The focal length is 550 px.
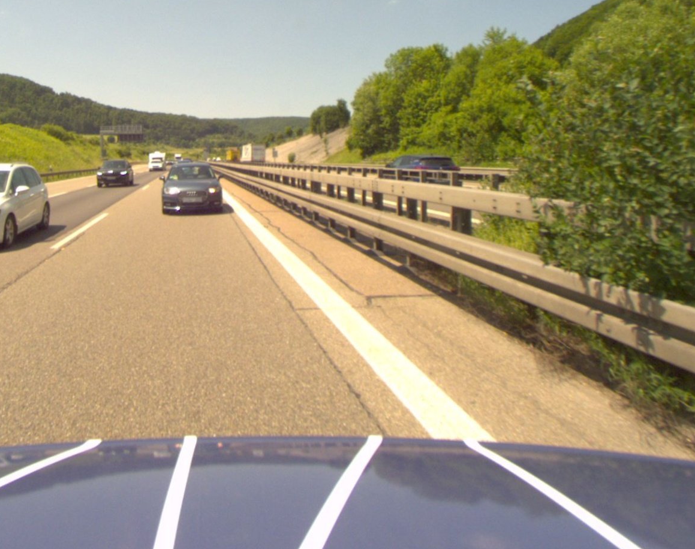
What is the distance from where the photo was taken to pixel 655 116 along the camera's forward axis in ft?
11.9

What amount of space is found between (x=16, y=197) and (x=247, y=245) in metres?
4.48

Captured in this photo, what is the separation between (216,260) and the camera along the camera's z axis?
338 inches

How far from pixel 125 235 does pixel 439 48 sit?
205 feet

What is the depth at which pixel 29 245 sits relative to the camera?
9.82 meters

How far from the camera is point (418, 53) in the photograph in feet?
204

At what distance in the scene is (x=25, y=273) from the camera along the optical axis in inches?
290

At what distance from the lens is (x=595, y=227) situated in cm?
366

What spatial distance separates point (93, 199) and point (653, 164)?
68.5ft

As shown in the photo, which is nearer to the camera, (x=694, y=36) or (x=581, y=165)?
(x=581, y=165)

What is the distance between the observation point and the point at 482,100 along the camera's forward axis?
4538 centimetres

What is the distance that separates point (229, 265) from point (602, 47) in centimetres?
2967

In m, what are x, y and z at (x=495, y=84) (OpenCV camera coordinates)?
(11.26, -15.39, 47.01)

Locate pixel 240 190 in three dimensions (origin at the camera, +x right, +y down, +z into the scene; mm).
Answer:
(-4965, -3697, 24474)

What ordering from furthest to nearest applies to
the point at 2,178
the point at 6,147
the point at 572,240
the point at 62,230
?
the point at 6,147
the point at 62,230
the point at 2,178
the point at 572,240

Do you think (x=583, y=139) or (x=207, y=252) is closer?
(x=583, y=139)

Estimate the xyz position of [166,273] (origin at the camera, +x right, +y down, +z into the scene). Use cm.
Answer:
(-261, 5, 761)

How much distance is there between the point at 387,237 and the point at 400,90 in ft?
204

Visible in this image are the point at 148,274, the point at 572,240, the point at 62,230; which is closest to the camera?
the point at 572,240

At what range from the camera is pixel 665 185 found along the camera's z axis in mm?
3526

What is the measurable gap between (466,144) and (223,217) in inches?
1485

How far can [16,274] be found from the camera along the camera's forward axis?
284 inches

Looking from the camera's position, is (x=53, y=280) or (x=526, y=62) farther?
(x=526, y=62)
